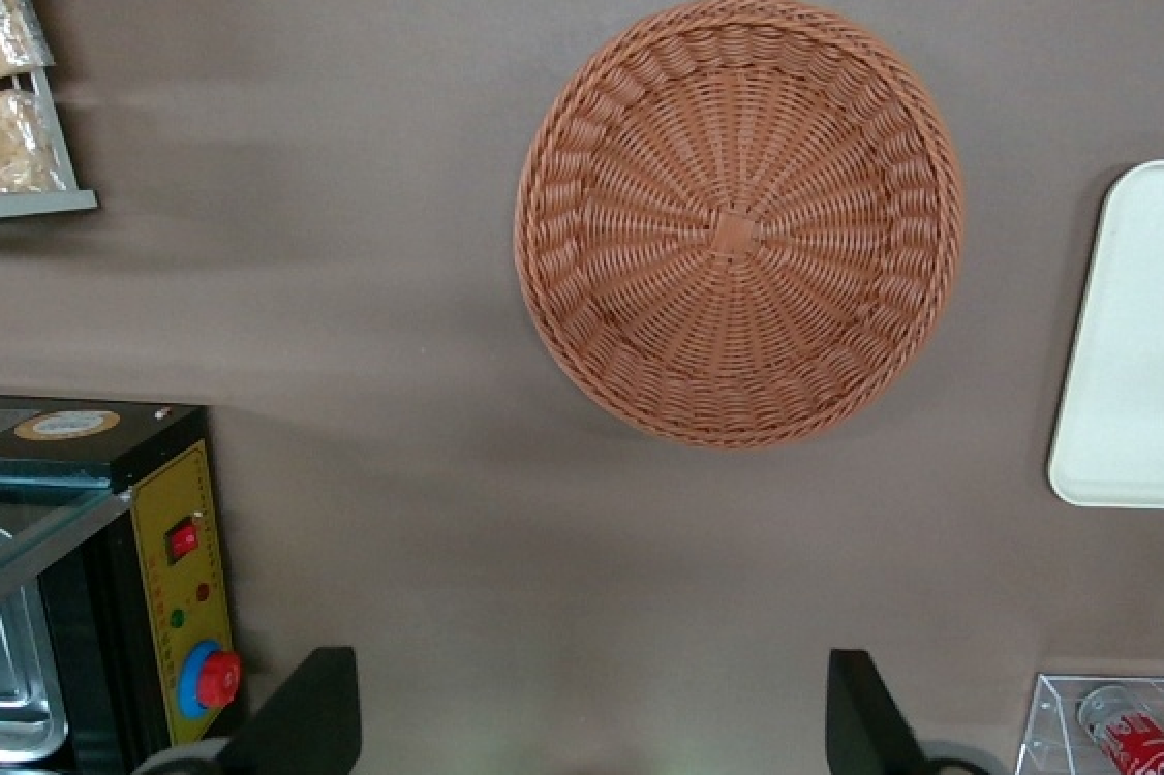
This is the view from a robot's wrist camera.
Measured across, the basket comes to 29.1 cm.
